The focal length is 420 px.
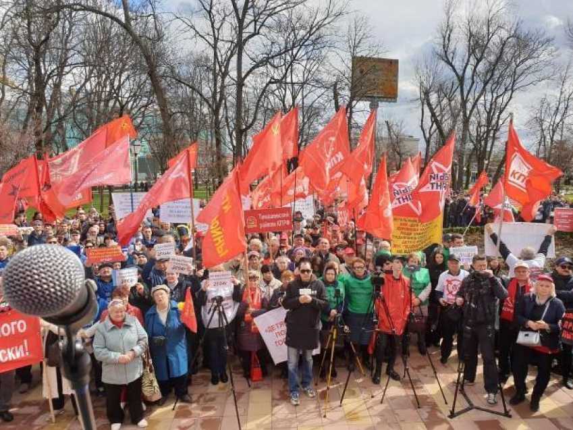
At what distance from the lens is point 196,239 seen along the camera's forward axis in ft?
34.9

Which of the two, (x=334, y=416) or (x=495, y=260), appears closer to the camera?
(x=334, y=416)

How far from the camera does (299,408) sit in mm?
5605

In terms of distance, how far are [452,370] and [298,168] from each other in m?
5.78

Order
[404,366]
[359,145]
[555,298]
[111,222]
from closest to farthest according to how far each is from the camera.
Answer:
[555,298] < [404,366] < [359,145] < [111,222]

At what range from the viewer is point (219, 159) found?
79.4 feet

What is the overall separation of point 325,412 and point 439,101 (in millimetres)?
34229

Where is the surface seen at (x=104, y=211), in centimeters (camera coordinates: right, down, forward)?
(-1229, -23, 2817)

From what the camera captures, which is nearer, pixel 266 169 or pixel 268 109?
pixel 266 169

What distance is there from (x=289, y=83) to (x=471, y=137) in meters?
23.5

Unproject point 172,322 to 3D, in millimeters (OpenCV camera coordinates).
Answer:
(-1554, 1462, 5665)

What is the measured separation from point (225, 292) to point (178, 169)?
2.47 m

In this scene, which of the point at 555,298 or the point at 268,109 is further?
the point at 268,109

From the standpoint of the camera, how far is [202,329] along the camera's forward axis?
6.38 metres

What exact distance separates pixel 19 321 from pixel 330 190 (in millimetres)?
8665

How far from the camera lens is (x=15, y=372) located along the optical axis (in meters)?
6.01

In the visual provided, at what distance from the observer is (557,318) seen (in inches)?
205

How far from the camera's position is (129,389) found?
5295 millimetres

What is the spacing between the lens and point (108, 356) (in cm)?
497

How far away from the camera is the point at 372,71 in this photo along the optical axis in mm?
28948

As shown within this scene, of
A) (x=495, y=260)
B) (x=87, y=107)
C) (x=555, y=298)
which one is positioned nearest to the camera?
(x=555, y=298)

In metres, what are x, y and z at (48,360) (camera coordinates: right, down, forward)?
(-3.12, 1.91, 5.46)

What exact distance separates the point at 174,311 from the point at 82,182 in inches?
129
